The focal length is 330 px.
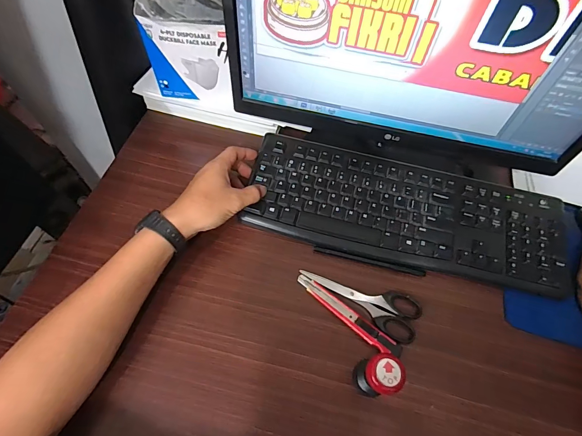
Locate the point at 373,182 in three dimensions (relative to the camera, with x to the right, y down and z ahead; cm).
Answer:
(11.8, -5.1, 46.1)

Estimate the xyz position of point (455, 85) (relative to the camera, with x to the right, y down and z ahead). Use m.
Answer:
(0.182, -0.147, 0.357)

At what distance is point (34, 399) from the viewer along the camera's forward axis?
27.4 cm

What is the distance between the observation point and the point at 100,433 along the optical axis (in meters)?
0.314

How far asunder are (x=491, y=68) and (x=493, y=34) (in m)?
0.036

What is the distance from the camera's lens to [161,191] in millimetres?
485

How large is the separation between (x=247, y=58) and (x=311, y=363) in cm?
36.7

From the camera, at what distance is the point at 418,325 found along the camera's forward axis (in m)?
0.397

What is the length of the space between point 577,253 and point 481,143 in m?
0.201

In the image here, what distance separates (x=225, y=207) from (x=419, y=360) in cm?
29.0

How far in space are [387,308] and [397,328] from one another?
0.024 meters

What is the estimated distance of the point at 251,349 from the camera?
0.374 metres

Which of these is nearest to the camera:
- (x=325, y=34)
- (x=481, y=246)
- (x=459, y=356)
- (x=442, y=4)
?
(x=442, y=4)

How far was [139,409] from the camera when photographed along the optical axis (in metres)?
0.328

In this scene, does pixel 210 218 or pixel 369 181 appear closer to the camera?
pixel 210 218

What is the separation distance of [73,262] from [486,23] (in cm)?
52.6

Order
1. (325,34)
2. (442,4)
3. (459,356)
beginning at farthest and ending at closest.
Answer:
(459,356) > (325,34) > (442,4)

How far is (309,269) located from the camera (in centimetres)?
42.2

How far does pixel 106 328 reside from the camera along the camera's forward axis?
0.321 m

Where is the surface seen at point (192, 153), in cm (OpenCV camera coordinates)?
(-16.1, -10.5, 53.6)

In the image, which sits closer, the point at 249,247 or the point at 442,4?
the point at 442,4

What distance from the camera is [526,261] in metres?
0.419

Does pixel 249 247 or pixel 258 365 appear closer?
pixel 258 365
